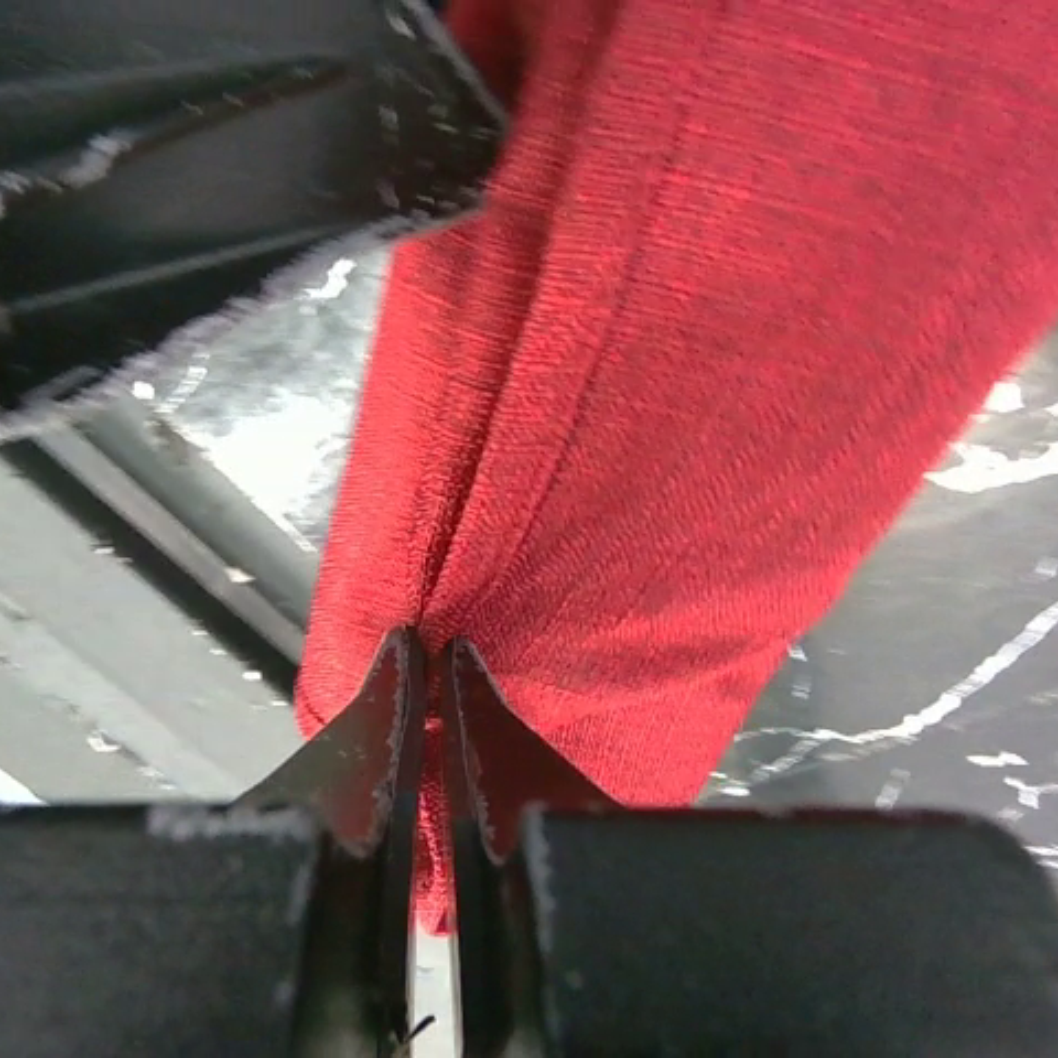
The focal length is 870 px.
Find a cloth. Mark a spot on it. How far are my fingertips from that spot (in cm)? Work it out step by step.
Where the fingertips would meet: at (432, 651), depth: about 14.9 cm
Cloth: at (770, 241), depth: about 11.1 cm
Ahead = object depth - fingertip depth = 11.1 - 14.9 = -3.8 cm
Right of the fingertips: about 4.4 cm
Down from the fingertips: about -5.8 cm
Straight-line distance = sqrt(ahead^2 + right^2 + down^2) = sqrt((-3.8)^2 + 4.4^2 + (-5.8)^2) = 8.2 cm
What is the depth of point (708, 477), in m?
0.127
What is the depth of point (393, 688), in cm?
11.2
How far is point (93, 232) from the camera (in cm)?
8.5
